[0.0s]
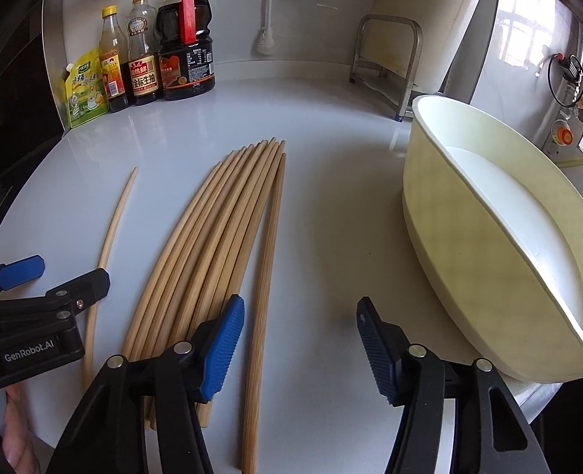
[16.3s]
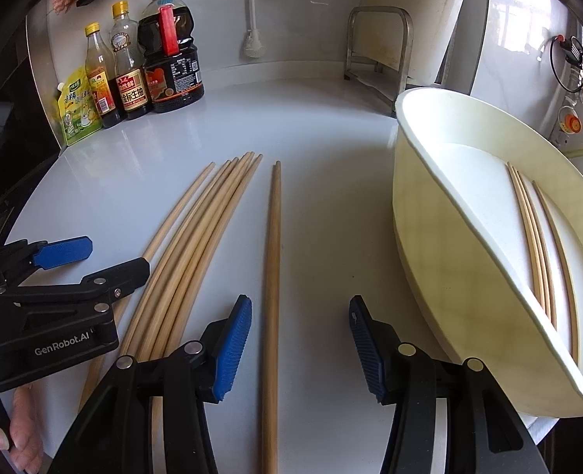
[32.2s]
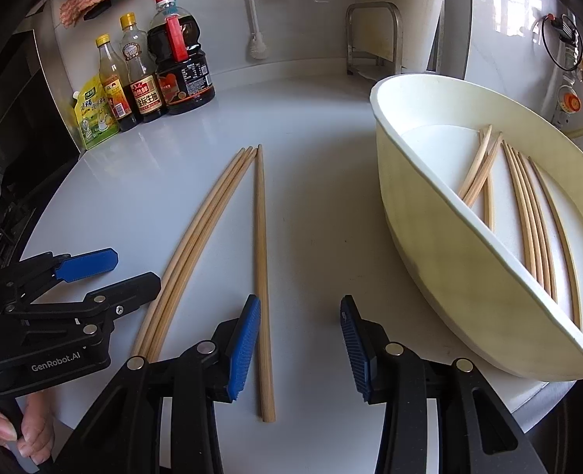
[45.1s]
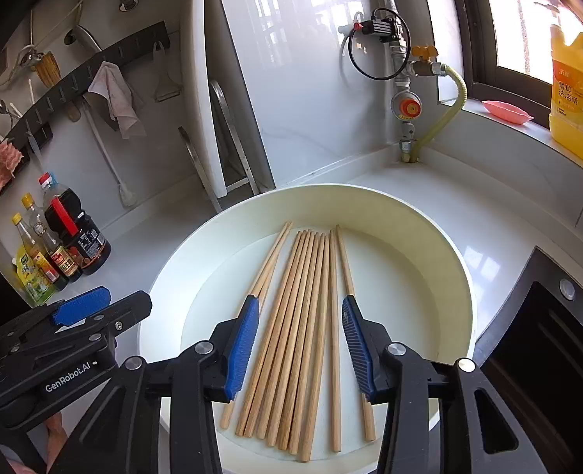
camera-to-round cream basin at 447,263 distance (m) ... 0.17
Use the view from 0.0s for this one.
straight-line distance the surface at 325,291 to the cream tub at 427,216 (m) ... 0.07
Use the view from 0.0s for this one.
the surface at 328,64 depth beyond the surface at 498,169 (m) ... 0.20
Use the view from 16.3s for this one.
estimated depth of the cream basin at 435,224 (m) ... 0.08
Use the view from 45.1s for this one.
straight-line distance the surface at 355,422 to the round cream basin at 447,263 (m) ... 0.15
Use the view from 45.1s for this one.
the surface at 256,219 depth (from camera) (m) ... 0.30
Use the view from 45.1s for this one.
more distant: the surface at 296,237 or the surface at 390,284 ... surface at 296,237
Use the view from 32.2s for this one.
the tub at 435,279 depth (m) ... 0.09
